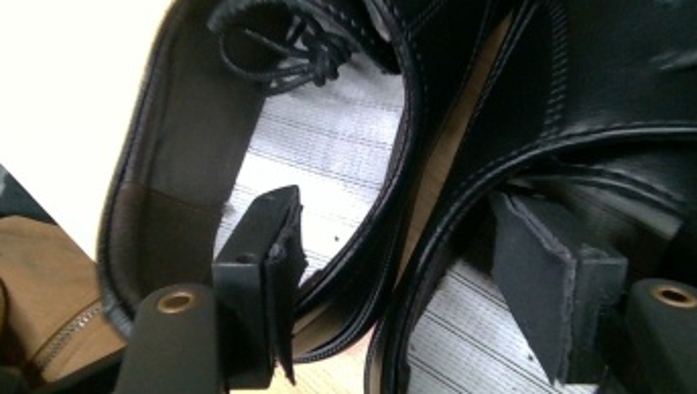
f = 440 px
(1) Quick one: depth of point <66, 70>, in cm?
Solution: 24.3 centimetres
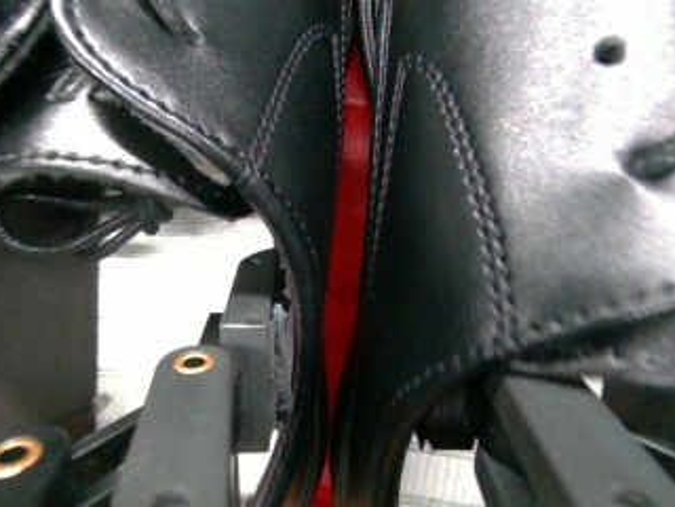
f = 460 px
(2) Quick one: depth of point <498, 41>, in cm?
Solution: 10.2 centimetres
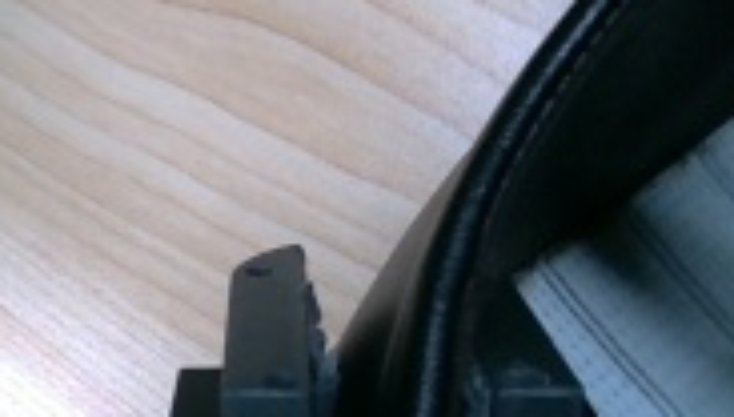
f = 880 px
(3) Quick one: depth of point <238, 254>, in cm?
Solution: 16.7 centimetres
